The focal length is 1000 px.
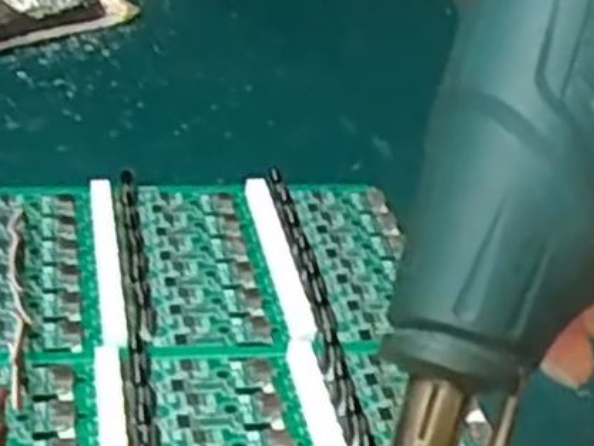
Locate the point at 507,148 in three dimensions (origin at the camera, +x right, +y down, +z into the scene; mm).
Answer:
(39, -14, 192)

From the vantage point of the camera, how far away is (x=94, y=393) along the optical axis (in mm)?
304

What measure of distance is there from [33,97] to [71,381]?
201 millimetres

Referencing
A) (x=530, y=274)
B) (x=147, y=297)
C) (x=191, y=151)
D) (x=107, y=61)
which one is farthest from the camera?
(x=107, y=61)

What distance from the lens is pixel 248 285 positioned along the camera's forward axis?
360mm

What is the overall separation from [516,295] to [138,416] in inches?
5.69

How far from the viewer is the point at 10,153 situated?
0.426 meters

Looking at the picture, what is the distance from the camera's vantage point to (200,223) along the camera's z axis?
15.37 inches

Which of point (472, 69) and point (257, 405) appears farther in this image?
point (257, 405)

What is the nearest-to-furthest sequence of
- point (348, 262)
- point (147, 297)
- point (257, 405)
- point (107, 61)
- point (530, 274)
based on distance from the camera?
point (530, 274), point (257, 405), point (147, 297), point (348, 262), point (107, 61)

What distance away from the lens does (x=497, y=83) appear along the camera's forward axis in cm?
19.6

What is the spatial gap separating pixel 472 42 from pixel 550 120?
0.076 feet

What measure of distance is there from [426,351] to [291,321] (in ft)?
0.515

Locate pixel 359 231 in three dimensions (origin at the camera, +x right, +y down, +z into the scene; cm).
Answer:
(2.5, 0.3, 40.1)

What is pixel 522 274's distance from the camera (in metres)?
0.187

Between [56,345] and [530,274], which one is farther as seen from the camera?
[56,345]

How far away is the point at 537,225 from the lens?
188 millimetres

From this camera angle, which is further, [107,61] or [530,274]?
[107,61]

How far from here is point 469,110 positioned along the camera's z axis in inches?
7.81

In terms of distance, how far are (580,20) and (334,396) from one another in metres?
0.157

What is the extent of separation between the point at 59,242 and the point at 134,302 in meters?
0.047

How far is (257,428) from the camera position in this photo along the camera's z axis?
302mm

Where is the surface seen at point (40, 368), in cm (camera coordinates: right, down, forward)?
(-8.1, 4.6, 31.0)
